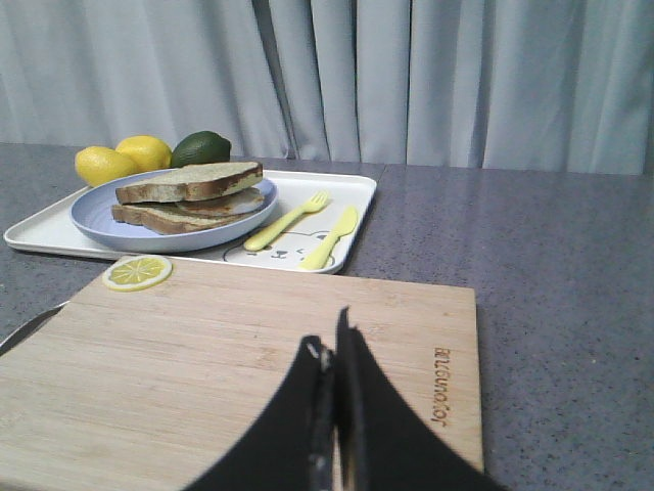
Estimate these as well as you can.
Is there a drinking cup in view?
No, there is no drinking cup in view.
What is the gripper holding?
Nothing visible
I need to know which is nearer the camera, the blue plate at (165,237) or the tray at (353,193).
The closer one is the blue plate.
What's the 3D distance the tray at (353,193) to the sandwich at (189,193)? Report lengths in inches. A rough figure will do.
Somewhere around 9 inches.
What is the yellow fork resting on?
The yellow fork is resting on the white tray.
nearer the camera? point (403,337) or the sandwich at (189,193)
Should be point (403,337).
